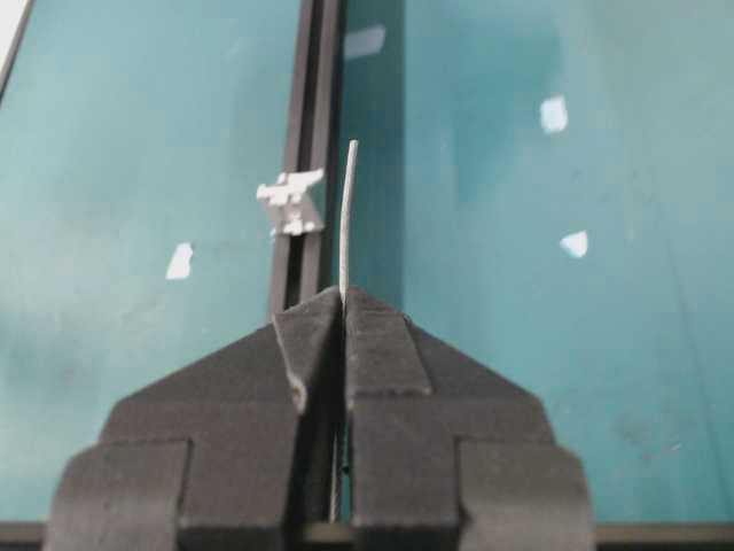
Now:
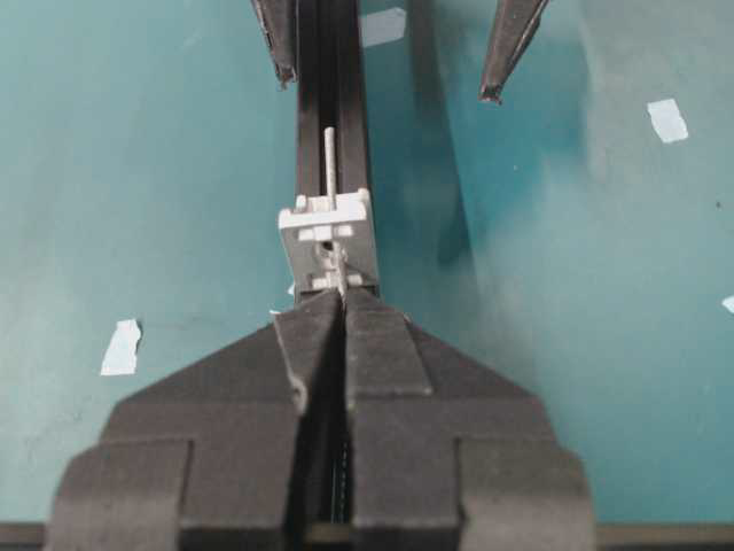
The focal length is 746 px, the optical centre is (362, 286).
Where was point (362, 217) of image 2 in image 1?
[305, 186]
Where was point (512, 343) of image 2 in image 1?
[420, 265]
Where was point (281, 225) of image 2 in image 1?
[257, 195]
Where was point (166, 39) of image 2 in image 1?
[218, 45]
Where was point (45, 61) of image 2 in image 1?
[134, 61]
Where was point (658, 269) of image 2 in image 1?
[524, 218]
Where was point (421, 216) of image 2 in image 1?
[376, 179]
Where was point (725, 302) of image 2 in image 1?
[562, 241]
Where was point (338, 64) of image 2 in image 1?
[321, 76]
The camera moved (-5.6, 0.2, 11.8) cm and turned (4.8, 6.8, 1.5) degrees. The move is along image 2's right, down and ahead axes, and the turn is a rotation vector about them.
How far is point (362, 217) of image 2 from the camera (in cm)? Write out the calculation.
Match in image 1: (305, 186)
Lens distortion: small
With the camera's turn undone = (305, 186) rotated by (-4.8, -6.8, -1.5) degrees = (214, 251)
Disparity in x = 214 - 362 = -148 px
Pixels from centre = 214 - 362 = -148 px
Depth = (focal length * move right - pixels from centre * move ahead) / disparity = (746 * (-5.6) - (-148) * 11.8) / (-148) = (-4177.6 - (-1746.4)) / (-148) = -2431.2 / (-148) = 16.4 cm
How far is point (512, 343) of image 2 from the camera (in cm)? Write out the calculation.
Match in image 1: (420, 265)
Lens distortion: small
With the camera's turn undone = (420, 265) rotated by (-4.8, -6.8, -1.5) degrees = (332, 327)
Disparity in x = 332 - 512 = -180 px
Pixels from centre = 332 - 362 = -30 px
Depth = (focal length * move right - pixels from centre * move ahead) / disparity = (746 * (-5.6) - (-30) * 11.8) / (-180) = (-4177.6 - (-354)) / (-180) = -3823.6 / (-180) = 21.2 cm
